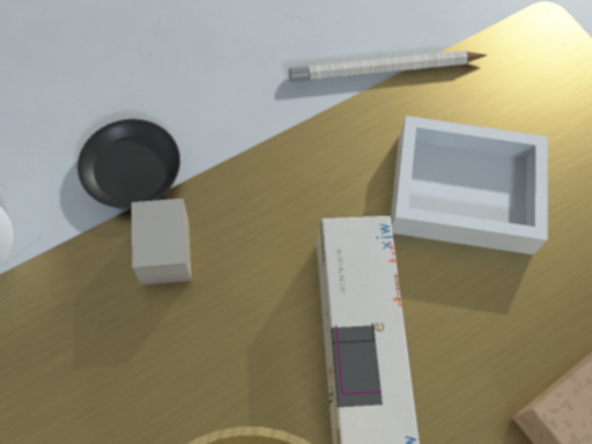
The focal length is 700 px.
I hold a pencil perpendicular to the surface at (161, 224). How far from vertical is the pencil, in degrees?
0 degrees

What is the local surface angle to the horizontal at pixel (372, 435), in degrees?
0 degrees

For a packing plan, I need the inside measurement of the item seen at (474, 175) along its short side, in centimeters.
4.8 cm

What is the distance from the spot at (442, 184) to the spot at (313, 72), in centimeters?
9.8 cm

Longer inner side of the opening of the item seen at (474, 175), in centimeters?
6.4 cm

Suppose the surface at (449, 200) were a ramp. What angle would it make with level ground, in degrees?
0 degrees

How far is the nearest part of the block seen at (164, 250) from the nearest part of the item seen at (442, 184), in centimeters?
10.5 cm

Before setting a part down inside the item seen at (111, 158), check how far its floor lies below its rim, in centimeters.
0.6 cm

